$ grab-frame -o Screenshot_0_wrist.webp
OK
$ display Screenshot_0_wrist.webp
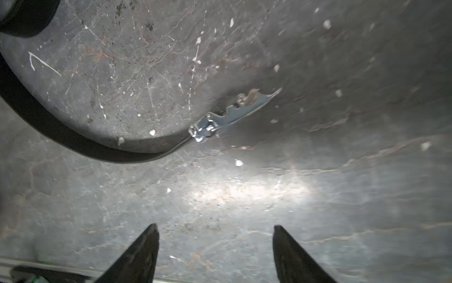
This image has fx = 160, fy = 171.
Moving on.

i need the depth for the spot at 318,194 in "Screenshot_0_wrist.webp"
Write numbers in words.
Six inches.
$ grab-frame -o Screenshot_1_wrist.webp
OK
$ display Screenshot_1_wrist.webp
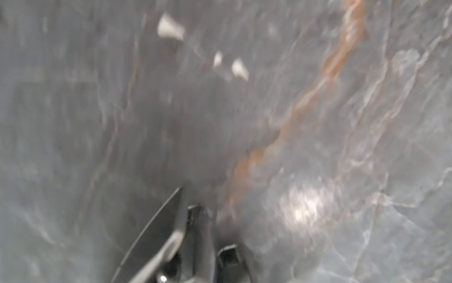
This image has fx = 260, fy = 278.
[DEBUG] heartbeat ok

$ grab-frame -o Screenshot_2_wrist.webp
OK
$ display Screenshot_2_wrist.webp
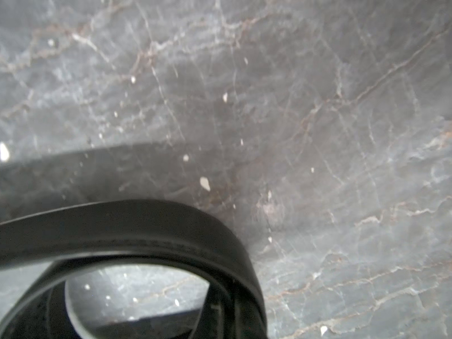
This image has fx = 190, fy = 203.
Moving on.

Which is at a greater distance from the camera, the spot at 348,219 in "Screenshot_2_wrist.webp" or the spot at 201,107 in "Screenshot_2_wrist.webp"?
The spot at 348,219 in "Screenshot_2_wrist.webp".
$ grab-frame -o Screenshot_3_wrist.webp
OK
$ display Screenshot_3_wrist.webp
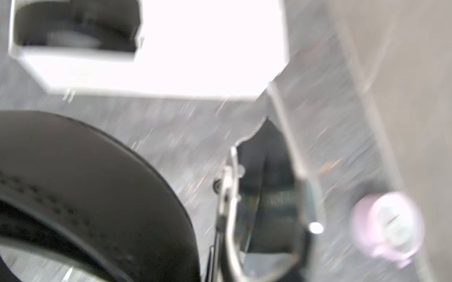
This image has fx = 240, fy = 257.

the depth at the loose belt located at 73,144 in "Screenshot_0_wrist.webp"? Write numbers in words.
Nine inches.
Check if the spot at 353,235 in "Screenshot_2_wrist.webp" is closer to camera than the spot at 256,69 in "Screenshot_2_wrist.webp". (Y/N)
N.
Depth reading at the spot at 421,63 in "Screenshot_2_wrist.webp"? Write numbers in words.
Three inches.
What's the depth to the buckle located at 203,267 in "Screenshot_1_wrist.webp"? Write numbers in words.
Three inches.
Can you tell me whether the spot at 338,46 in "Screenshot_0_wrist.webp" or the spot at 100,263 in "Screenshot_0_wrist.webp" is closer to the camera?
The spot at 338,46 in "Screenshot_0_wrist.webp".
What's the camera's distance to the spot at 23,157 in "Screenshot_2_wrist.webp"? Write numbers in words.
Three inches.
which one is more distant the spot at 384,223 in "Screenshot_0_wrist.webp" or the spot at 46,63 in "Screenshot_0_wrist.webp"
The spot at 46,63 in "Screenshot_0_wrist.webp".
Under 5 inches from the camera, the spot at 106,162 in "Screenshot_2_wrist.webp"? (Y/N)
Y.
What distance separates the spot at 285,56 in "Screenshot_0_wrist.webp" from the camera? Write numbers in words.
Six inches.
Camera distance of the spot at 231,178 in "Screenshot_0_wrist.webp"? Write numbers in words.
Seven inches.
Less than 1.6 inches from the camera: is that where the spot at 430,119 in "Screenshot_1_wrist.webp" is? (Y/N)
N.
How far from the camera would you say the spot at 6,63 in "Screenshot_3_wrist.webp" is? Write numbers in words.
Twelve inches.
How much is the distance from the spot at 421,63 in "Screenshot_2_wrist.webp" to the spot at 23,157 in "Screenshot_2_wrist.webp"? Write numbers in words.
Seven inches.
